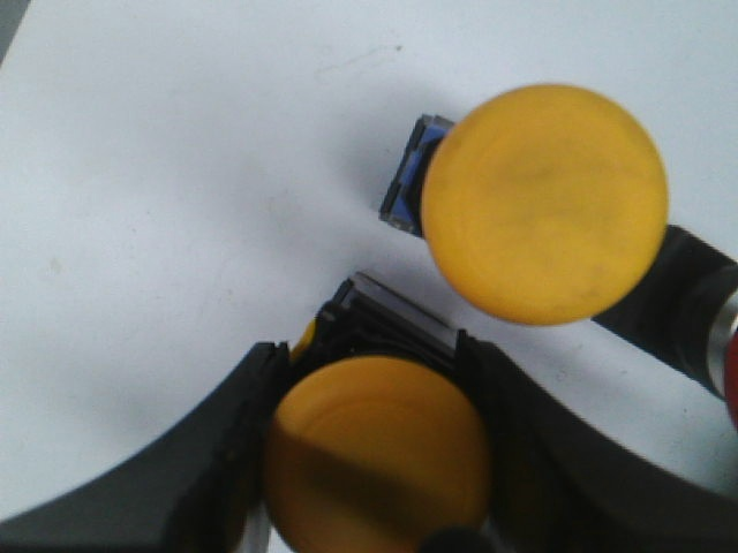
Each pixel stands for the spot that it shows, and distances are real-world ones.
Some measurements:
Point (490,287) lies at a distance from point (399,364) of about 2 centimeters.
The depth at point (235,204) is 16 centimeters.
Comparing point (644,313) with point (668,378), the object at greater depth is point (668,378).
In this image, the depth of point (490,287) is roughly 9 centimeters.
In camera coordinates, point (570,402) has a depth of 17 centimeters.
